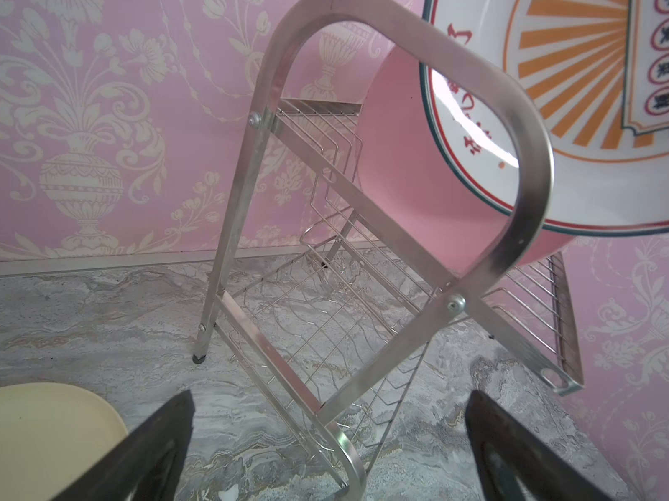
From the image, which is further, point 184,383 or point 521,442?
point 184,383

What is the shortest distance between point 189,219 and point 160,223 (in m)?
0.042

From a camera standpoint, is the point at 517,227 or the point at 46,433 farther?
the point at 46,433

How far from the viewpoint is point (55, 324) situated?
0.337 metres

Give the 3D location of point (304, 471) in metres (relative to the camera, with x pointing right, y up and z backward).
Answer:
(-0.038, -0.259, -0.356)

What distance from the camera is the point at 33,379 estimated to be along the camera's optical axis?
0.298m

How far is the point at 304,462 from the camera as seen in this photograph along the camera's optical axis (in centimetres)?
36.4

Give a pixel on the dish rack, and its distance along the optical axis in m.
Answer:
[535, 173], 0.112 m

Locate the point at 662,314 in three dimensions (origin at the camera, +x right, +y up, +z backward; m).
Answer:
(0.672, -0.122, -0.590)

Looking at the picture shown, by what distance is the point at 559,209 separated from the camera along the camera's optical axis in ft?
0.589

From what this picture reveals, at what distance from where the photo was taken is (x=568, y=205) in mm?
178

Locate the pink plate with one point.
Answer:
(400, 173)

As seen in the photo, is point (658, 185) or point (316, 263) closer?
point (658, 185)

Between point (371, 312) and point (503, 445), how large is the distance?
52.2cm

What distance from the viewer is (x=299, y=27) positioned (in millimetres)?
144

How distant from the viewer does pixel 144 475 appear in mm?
70

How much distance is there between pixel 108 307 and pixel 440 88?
45.4 cm

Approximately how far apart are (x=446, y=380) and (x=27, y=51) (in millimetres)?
725

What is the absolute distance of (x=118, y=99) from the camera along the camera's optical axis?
1.006ft
